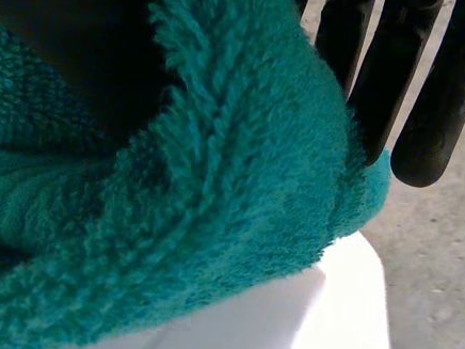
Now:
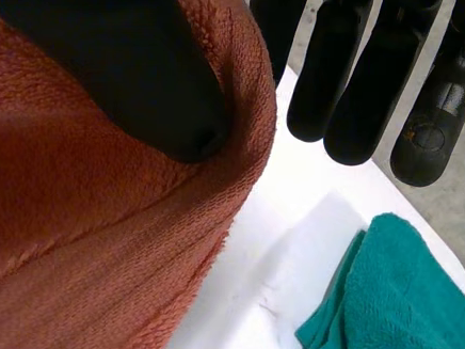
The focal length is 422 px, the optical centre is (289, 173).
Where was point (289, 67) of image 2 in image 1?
hidden
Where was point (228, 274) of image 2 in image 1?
out of view
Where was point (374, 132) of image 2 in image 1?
on the gripper
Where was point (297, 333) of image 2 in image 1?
out of view
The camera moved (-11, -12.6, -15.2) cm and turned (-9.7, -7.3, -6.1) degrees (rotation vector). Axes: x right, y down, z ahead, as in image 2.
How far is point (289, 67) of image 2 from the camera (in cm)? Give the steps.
Match in image 1: hidden, so can't triangulate
Depth by eye ≈ 61.3 cm
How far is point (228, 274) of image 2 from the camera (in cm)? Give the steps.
Match in image 1: out of view, so can't triangulate
Depth by eye ≈ 26.9 cm
